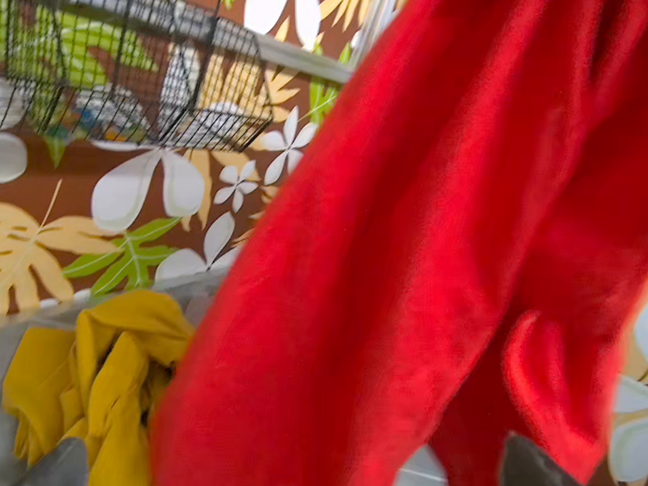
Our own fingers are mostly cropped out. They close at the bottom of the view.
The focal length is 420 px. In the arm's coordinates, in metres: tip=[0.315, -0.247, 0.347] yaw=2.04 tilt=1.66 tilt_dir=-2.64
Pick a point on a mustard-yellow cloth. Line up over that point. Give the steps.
Mustard-yellow cloth: at (85, 379)
Where the gripper would land: below the picture
Error right in the picture ≈ -0.113 m
Error up in the picture ≈ 0.228 m
Picture right, in the arm's axes = (cos(yaw), sin(yaw)) = (cos(2.04), sin(2.04)) = (-0.452, 0.892)
Picture up, in the arm's axes = (-sin(yaw), cos(yaw)) = (-0.892, -0.452)
Move = error right × picture right + error up × picture up = -0.113 × (-0.452, 0.892) + 0.228 × (-0.892, -0.452) = (-0.152, -0.204) m
New position = tip + move = (0.315, -0.247) + (-0.152, -0.204) = (0.163, -0.451) m
Length of the move = √((-0.152)² + (-0.204)²) = 0.254 m
Lined up to begin with (within 0.02 m)? 0.254 ≥ 0.02, so no
